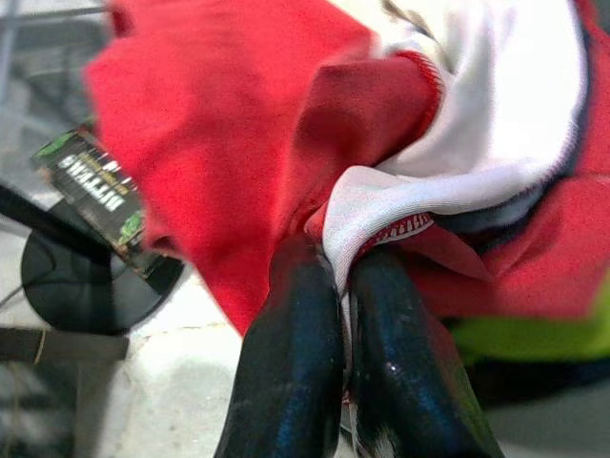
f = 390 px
Operator: Say which is more distant from the camera: the surface at (338, 233) or the surface at (168, 266).
Robot: Farther: the surface at (168, 266)
Operator: What distance separates the surface at (57, 178) from the surface at (5, 444)?
Robot: ~483 millimeters
Operator: What depth would a depth sensor at the camera report for the surface at (57, 178)?
Robot: Close to 647 millimeters.
Operator: How far apart are the surface at (229, 93) and the surface at (168, 266) in real space, point to point?
Robot: It's about 686 millimeters.
Operator: Say the depth of the surface at (229, 93).
Robot: Depth: 116 millimeters.
Operator: Compute the norm of the vector from the surface at (343, 204) to the surface at (143, 367).
Robot: I get 757 millimeters.
